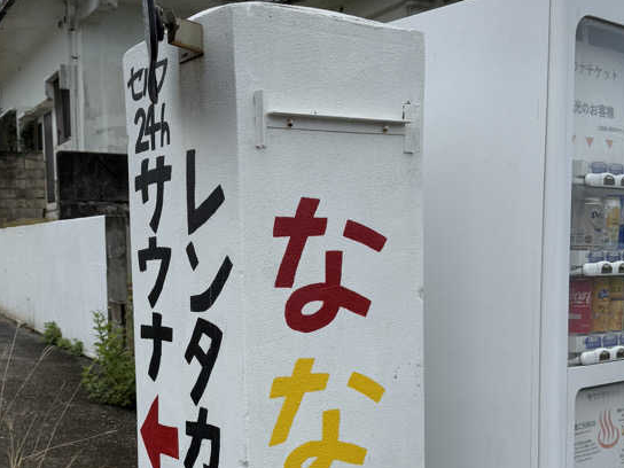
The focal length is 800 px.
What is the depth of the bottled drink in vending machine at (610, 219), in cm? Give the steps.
Opposite edges: (612, 196), (610, 247)
Physical span ≈ 14.4 cm
Apparent span = √((612 − 610)² + (247 − 196)²) = 51 px
Depth = focal length × physical span / apparent span = 800 × 14.4 / 51 = 225.9 cm
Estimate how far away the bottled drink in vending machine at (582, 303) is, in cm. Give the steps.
Opposite edges: (581, 278), (580, 334)
Physical span ≈ 15.4 cm
Apparent span = √((581 − 580)² + (334 − 278)²) = 56 px
Depth = focal length × physical span / apparent span = 800 × 15.4 / 56 = 220.0 cm
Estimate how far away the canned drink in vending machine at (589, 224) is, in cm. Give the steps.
Opposite edges: (587, 196), (586, 249)
Physical span ≈ 14.4 cm
Apparent span = √((587 − 586)² + (249 − 196)²) = 53 px
Depth = focal length × physical span / apparent span = 800 × 14.4 / 53 = 217.4 cm
